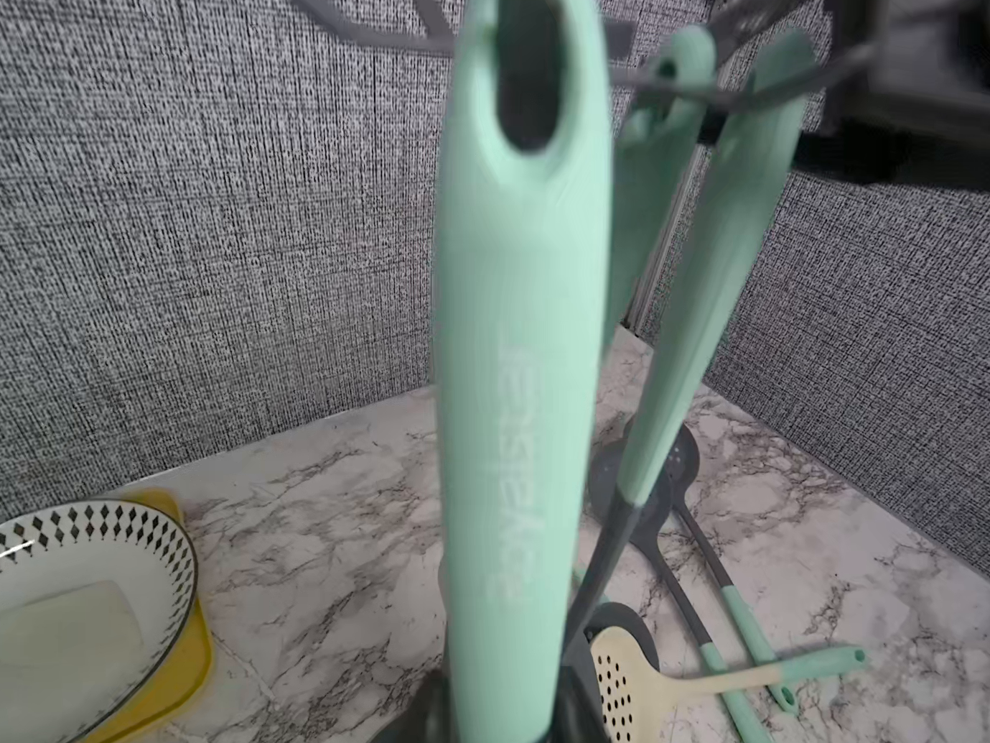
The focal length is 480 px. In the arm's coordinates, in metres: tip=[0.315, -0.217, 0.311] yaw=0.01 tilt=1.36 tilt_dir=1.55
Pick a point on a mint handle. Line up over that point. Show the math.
Mint handle: pixel (517, 424)
Spot straight below the gripper: (491, 688)
Error right in the picture ≈ -0.007 m, ignoring height (the point only appears right of the landing spot because of the viewpoint)
Error up in the picture ≈ -0.002 m
Picture right, in the arm's axes = (cos(yaw), sin(yaw)) = (cos(0.01), sin(0.01)) = (1.000, 0.010)
Picture up, in the arm's axes = (-sin(yaw), cos(yaw)) = (-0.010, 1.000)
Move = error right × picture right + error up × picture up = -0.007 × (1.000, 0.010) + (-0.002) × (-0.010, 1.000) = (-0.007, -0.002) m
Goal = tip + move = (0.315, -0.217) + (-0.007, -0.002) = (0.308, -0.219) m
Length of the move = √((-0.007)² + (-0.002)²) = 0.007 m
Lined up to begin with (within 0.02 m)? 0.007 < 0.02, so yes
